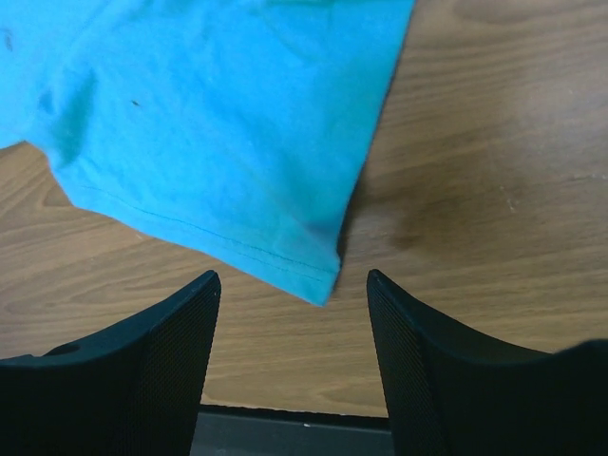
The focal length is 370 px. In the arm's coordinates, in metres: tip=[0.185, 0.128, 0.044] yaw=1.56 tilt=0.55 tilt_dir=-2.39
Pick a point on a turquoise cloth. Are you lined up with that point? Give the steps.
Turquoise cloth: pixel (210, 123)
Going straight down, the gripper lands at: (318, 244)
Error right in the image ~ -0.053 m
Error up in the image ~ 0.050 m
Image right, in the arm's axes = (cos(yaw), sin(yaw)) = (cos(1.56), sin(1.56)) = (0.011, 1.000)
Image up, in the arm's axes = (-sin(yaw), cos(yaw)) = (-1.000, 0.011)
Move = error right * image right + error up * image up = -0.053 * (0.011, 1.000) + 0.050 * (-1.000, 0.011) = (-0.051, -0.052) m
New position = tip + move = (0.185, 0.128) + (-0.051, -0.052) = (0.134, 0.076) m
Length of the move = sqrt((-0.051)**2 + (-0.052)**2) = 0.073 m
Lined up (within 0.02 m)? 0.073 >= 0.02, so no
